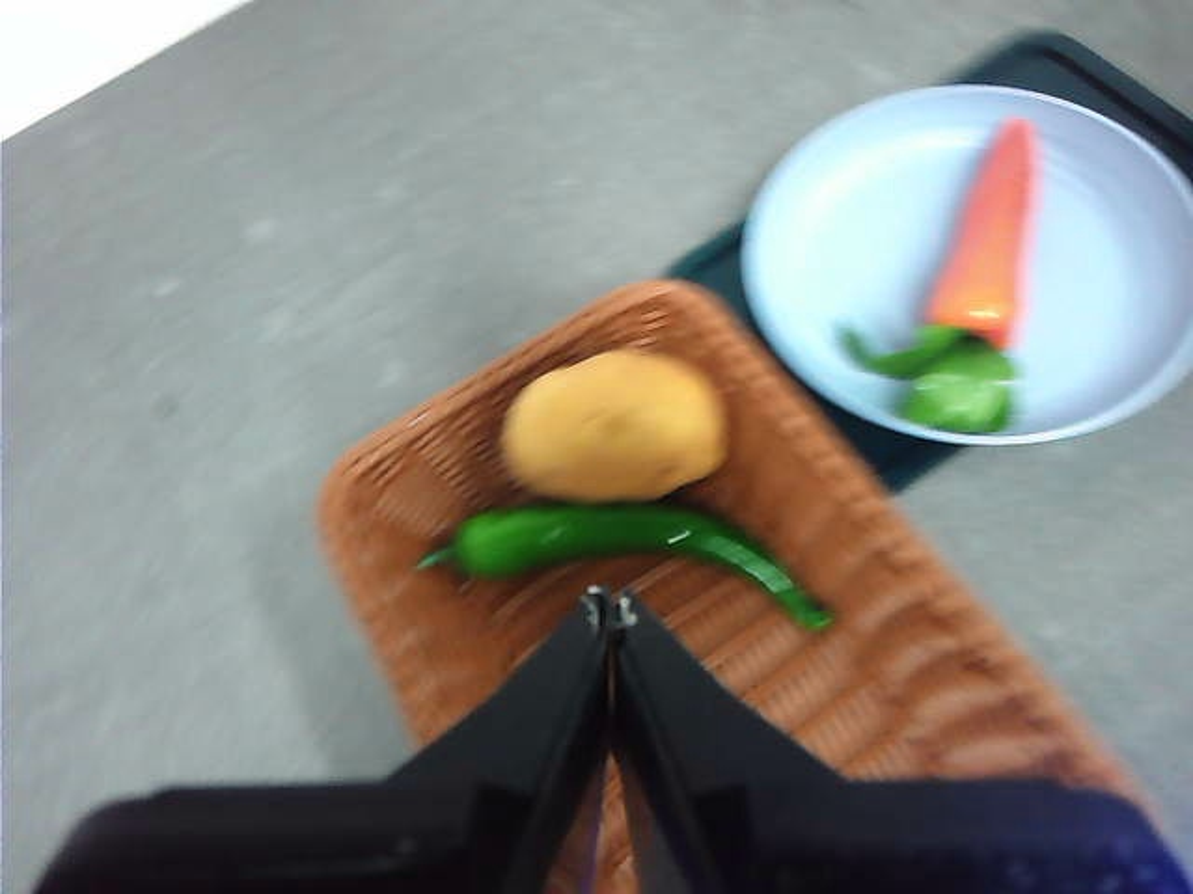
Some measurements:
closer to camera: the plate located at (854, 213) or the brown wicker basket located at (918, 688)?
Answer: The brown wicker basket.
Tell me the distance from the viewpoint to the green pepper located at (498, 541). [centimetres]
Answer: About 36.3 centimetres.
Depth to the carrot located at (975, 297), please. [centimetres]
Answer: About 39.1 centimetres.
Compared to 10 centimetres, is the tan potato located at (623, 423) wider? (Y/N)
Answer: N.
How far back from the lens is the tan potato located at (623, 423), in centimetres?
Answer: About 34.3 centimetres.
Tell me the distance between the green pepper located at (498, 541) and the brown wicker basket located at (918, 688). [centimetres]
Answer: About 17.7 centimetres.
